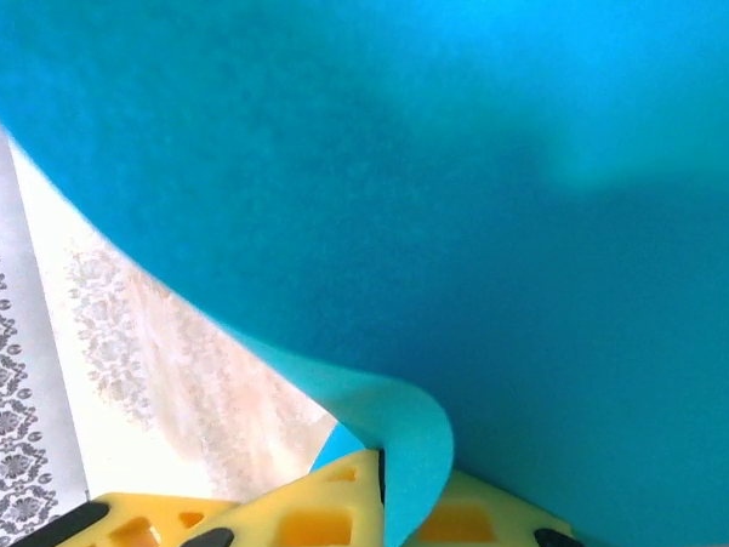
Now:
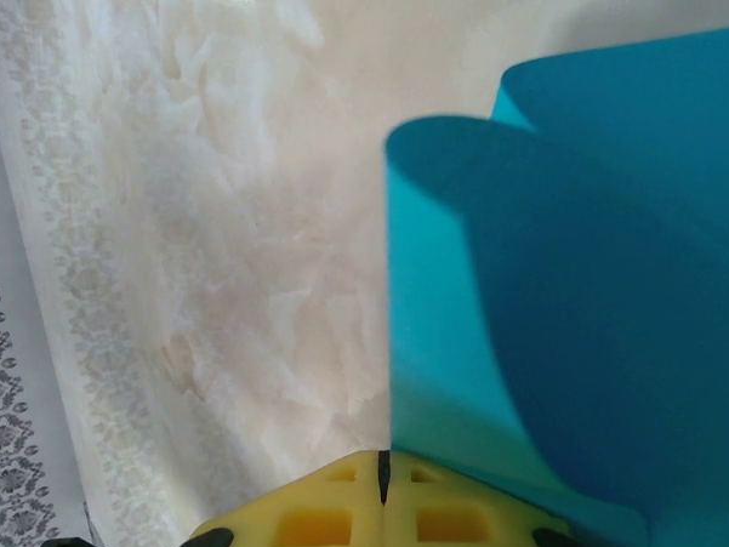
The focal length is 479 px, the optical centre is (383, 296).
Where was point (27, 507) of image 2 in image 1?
[29, 493]
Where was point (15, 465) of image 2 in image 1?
[18, 450]
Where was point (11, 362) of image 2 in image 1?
[16, 348]
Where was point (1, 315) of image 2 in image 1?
[8, 303]
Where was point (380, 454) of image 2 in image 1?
on the gripper
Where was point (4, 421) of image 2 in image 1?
[8, 406]
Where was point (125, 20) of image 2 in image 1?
out of view
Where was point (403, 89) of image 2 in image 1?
out of view
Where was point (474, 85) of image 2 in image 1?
out of view
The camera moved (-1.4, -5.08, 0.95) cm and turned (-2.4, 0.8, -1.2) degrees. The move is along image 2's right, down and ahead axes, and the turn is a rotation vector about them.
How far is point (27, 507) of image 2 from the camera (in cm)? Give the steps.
Match in image 1: (29, 493)
Lens distortion: small
With the camera's turn undone = (29, 493) rotated by (2.4, -0.8, 1.2) degrees = (20, 464)
Parallax in y = 464 - 507 = -43 px
Pixels from centre = 464 - 296 = 168 px
Depth = (focal length × move down - pixels from centre × move ahead) / parallax = (479 × (-5.08) - 168 × 0.95) / (-43) = (-2433.32 - 159.6) / (-43) = -2592.92 / (-43) = 60.3 cm
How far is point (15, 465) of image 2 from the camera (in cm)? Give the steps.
Match in image 1: (18, 450)
Lens distortion: small
With the camera's turn undone = (18, 450) rotated by (2.4, -0.8, 1.2) degrees = (9, 422)
Parallax in y = 422 - 465 = -43 px
Pixels from centre = 422 - 296 = 126 px
Depth = (focal length × move down - pixels from centre × move ahead) / parallax = (479 × (-5.08) - 126 × 0.95) / (-43) = (-2433.32 - 119.7) / (-43) = -2553.02 / (-43) = 59.4 cm
